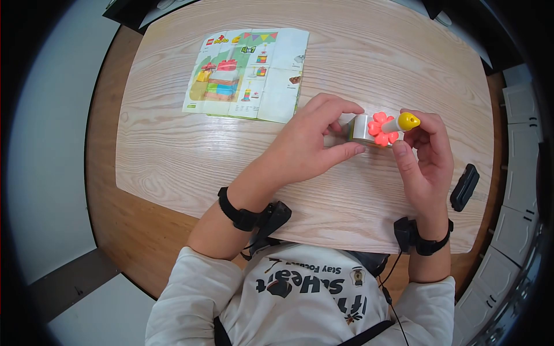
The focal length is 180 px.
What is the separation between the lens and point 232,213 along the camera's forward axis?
243 mm

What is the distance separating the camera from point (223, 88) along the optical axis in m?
0.290

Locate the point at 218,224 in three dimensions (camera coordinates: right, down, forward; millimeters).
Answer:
(-96, 65, 263)

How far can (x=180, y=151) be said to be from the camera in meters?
0.333

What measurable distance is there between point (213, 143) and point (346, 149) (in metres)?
0.236

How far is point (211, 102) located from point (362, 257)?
0.507m

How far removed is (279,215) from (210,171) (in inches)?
6.42

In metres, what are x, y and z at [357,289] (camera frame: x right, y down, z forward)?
(0.131, 0.179, 0.238)

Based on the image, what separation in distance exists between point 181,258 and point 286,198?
8.32 inches

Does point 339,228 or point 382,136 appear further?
point 339,228

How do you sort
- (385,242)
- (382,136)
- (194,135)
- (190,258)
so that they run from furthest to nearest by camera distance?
(194,135) > (385,242) > (190,258) > (382,136)

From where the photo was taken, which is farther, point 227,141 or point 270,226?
point 227,141

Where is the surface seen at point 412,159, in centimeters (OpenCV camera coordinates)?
(13.5, -2.3, 14.4)

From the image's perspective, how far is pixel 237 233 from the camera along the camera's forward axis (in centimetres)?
27.1

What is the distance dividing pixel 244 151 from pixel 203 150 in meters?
0.086

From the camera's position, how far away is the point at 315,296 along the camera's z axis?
225mm

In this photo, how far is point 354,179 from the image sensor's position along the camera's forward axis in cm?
28.0

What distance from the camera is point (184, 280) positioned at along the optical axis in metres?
0.205

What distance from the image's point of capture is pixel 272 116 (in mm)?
285

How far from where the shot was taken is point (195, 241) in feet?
0.895

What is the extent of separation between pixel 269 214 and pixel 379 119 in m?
0.202

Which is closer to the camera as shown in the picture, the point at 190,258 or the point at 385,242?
the point at 190,258

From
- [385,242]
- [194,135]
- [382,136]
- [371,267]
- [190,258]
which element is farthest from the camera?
[371,267]
